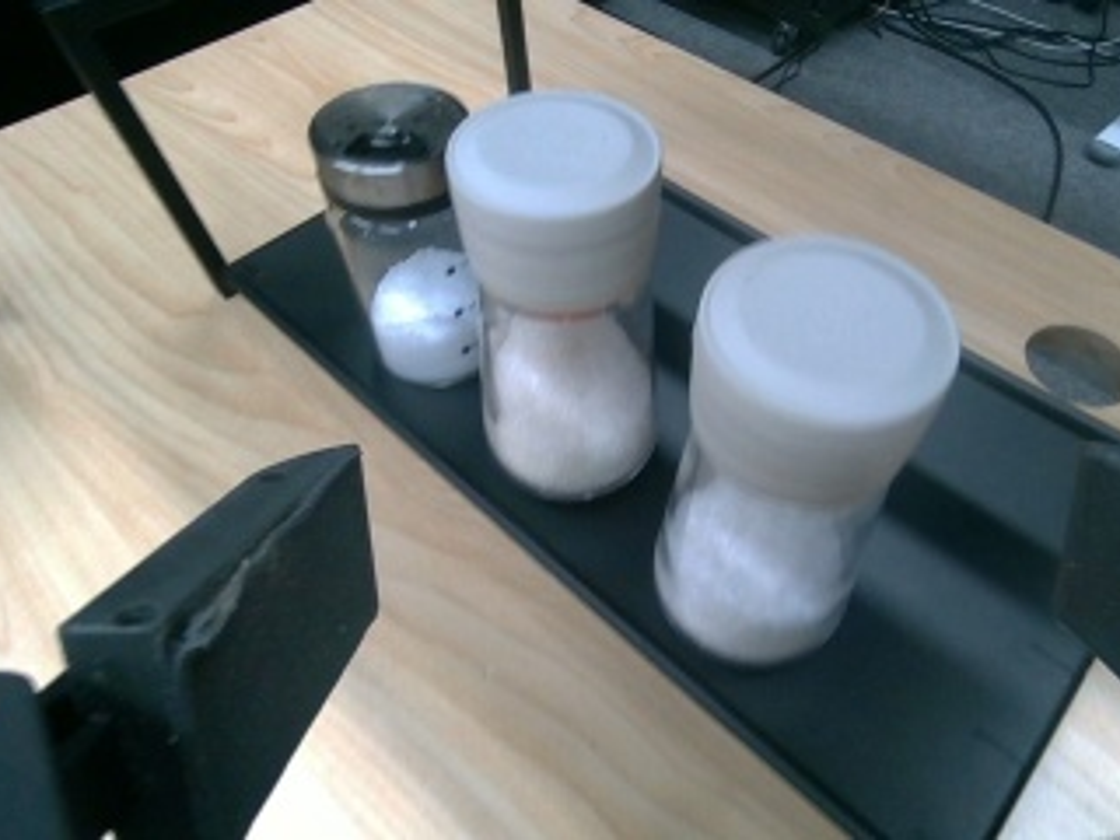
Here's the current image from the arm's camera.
Is the white jar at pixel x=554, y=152 wider than 2.2 centimetres in width? Yes or no?
Yes.
Tell me which way the worn metal lid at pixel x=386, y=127 should move sideways to be centred in the frame.
Right.
Express, in the camera's frame, the shift needed to bring the white jar at pixel x=554, y=152 to the location of the worn metal lid at pixel x=386, y=127: left/right, up/down, forward/back.
Left: 6.2 centimetres, up: 2.8 centimetres and forward: 5.7 centimetres.
